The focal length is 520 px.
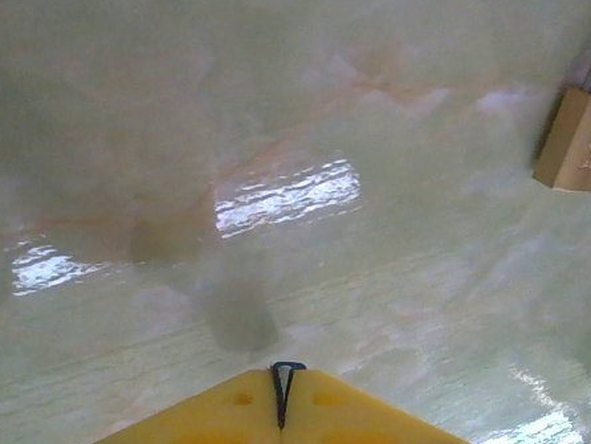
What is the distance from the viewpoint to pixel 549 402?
217mm

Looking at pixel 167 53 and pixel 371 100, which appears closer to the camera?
pixel 167 53

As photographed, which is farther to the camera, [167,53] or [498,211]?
[498,211]

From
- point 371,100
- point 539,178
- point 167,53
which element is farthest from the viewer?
point 539,178

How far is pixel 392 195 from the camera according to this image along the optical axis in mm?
122

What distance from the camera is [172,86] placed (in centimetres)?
8.9

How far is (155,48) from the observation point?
0.276ft

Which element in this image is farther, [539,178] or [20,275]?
[539,178]

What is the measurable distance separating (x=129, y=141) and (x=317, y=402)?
2.12 inches

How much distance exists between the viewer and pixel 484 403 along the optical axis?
0.194 m

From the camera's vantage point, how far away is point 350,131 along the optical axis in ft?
0.356

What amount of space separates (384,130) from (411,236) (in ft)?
0.106

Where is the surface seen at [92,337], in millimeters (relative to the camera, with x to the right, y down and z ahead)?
(-43, 24, 109)

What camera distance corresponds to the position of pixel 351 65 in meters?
0.100

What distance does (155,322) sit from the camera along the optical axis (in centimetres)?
11.4

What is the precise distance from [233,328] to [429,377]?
7.8 cm

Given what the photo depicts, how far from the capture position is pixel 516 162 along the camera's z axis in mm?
134

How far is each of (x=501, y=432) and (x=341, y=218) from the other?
0.147 metres

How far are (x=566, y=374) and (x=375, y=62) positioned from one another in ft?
0.550

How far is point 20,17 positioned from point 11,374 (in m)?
0.072

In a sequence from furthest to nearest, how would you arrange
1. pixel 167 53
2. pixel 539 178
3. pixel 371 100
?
pixel 539 178 → pixel 371 100 → pixel 167 53

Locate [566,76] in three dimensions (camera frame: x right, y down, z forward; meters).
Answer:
(0.065, -0.035, 0.125)

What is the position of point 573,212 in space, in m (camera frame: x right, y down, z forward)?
(0.082, -0.003, 0.155)
